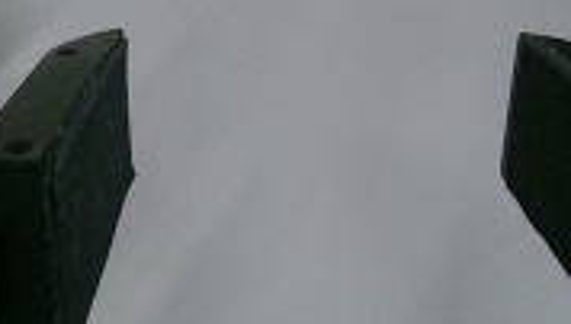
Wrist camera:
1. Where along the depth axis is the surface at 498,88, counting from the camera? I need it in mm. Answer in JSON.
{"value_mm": 241}
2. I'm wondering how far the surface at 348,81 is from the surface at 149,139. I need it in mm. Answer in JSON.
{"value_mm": 68}
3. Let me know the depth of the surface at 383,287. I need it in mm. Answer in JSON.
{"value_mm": 194}
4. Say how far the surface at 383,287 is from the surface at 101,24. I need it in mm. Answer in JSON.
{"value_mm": 110}
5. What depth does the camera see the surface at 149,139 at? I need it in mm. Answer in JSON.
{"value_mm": 191}
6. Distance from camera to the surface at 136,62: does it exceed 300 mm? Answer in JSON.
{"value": false}
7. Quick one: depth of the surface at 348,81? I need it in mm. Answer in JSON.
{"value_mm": 222}
